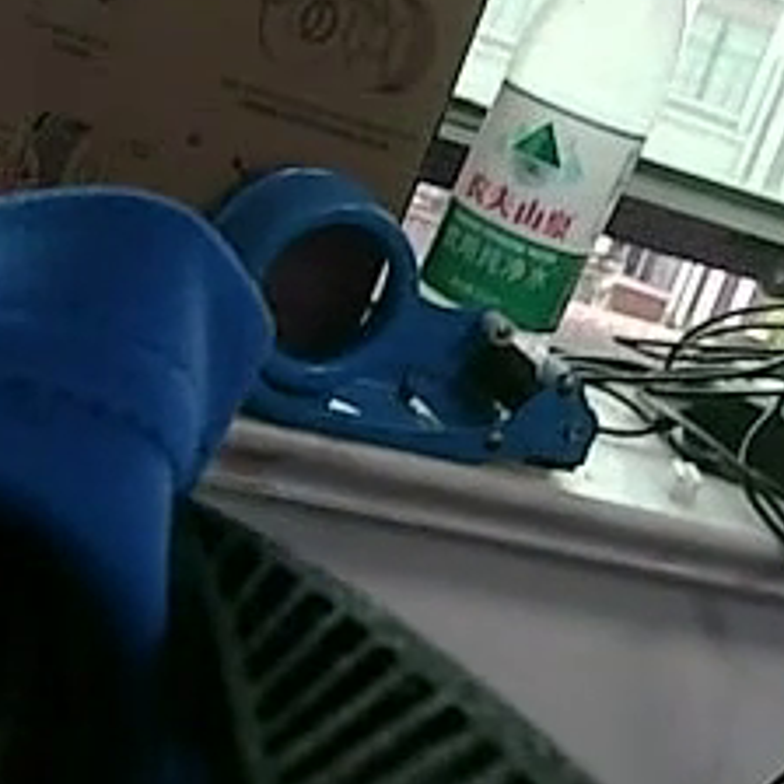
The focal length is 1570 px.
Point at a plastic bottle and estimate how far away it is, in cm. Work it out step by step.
Pixel: (589, 71)
Edges: (512, 63), (650, 125)
Size in the image = √((650 − 512)² + (125 − 63)²) = 151 px
Physical size ≈ 6.5 cm
Depth = focal length × physical size ÷ size in the image = 1570 × 6.5 ÷ 151 = 67.6 cm
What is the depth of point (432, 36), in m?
0.60
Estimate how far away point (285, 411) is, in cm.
57.2
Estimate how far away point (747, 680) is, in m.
0.67
